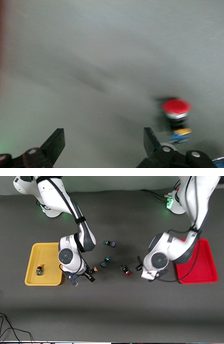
How much should the claw move across and up or down to aim at the red button at (176, 114)? Measure in mm.
112 millimetres right; 12 millimetres up
Estimate the distance between the camera and the red button at (176, 114). Measure in mm.
215 millimetres
